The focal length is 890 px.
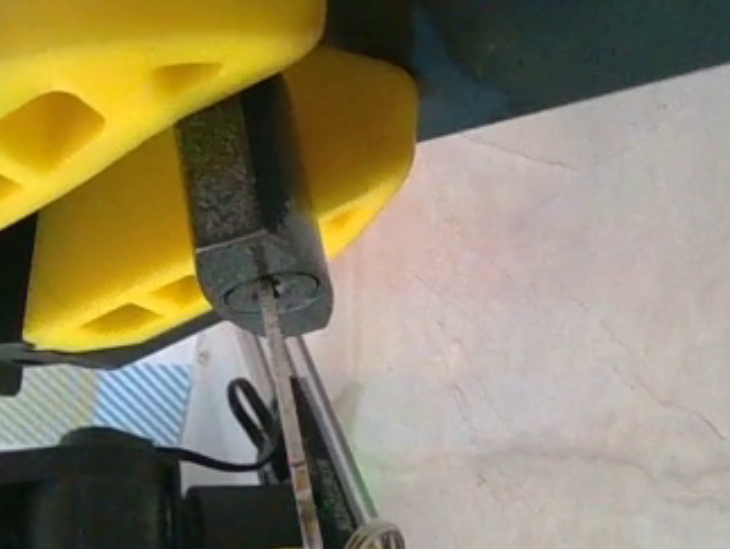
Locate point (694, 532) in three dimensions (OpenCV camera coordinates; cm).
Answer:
(7.7, 6.0, 21.2)

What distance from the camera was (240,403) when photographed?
1.601 ft

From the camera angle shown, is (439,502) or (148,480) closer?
(439,502)

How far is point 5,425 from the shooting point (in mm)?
708

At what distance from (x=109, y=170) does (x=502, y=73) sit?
0.052m

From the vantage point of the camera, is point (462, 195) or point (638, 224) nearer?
point (638, 224)

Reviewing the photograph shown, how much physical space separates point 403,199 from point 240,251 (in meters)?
0.293

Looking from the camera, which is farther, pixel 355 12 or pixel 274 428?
pixel 274 428

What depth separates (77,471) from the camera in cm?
36.1

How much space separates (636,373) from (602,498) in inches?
1.44

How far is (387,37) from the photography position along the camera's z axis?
11.0 centimetres

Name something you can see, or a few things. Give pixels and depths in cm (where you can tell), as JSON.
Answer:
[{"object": "keyhole", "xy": [272, 288], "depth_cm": 9.1}, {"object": "key", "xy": [299, 475]}, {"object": "wire ring", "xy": [369, 532]}]

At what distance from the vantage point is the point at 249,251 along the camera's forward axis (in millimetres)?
86

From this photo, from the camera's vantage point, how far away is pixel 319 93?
107 mm

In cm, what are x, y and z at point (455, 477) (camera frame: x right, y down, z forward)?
(3.2, 7.2, 31.9)

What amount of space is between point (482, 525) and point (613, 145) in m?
0.133

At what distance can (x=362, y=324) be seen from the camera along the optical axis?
410 mm

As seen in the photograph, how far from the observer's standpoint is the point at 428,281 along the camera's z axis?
1.149 ft
